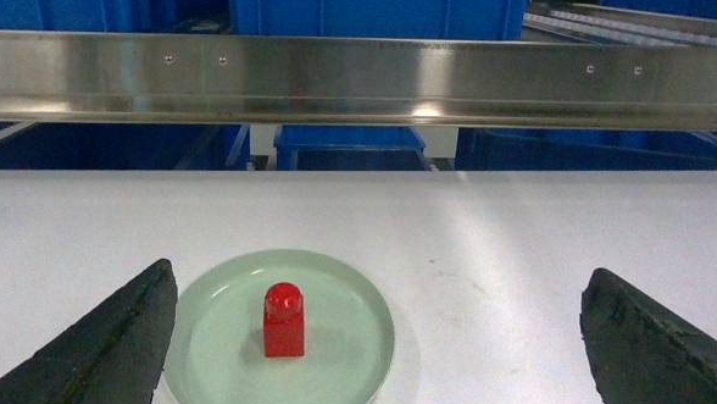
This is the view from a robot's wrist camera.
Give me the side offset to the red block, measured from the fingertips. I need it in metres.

0.050 left

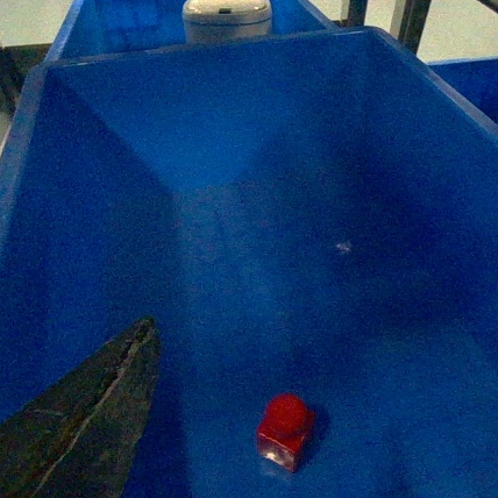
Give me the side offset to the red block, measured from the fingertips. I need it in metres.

0.030 left

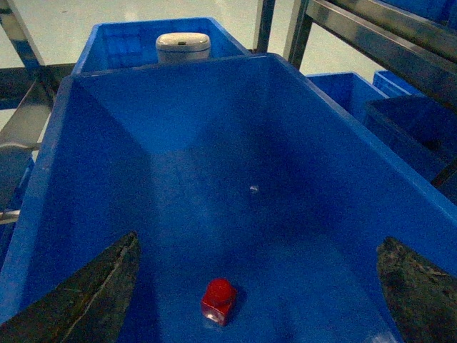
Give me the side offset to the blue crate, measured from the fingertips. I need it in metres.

0.051 left

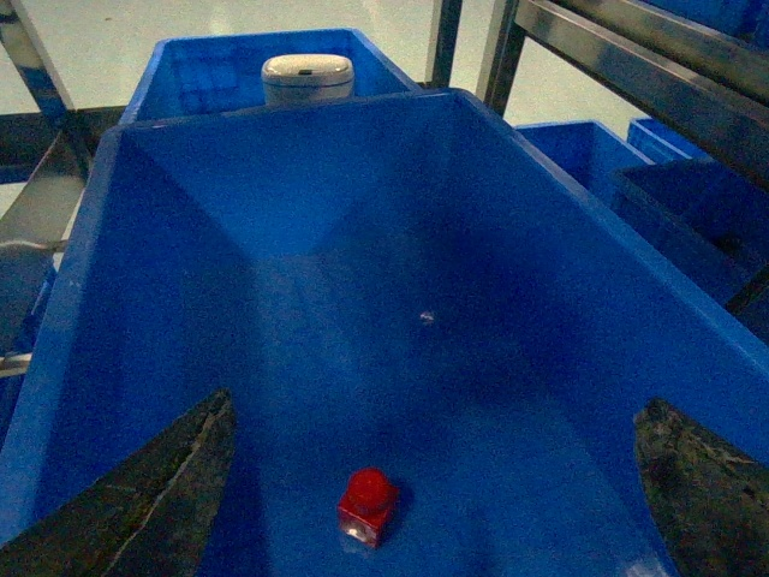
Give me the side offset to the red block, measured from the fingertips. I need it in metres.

0.027 left

